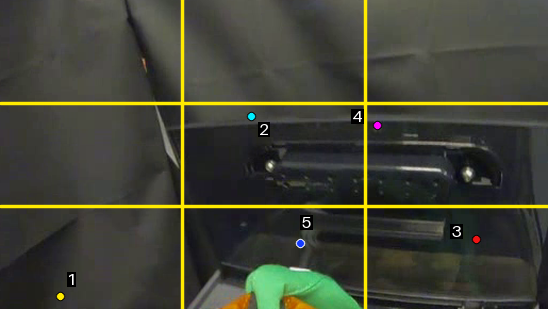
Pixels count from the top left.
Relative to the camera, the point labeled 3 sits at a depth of 0.255 metres.
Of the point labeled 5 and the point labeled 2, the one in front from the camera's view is the point labeled 5.
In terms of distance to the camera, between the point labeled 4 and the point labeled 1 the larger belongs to the point labeled 1.
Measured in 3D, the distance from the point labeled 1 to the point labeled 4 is 0.785 metres.
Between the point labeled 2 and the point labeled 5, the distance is 0.469 metres.
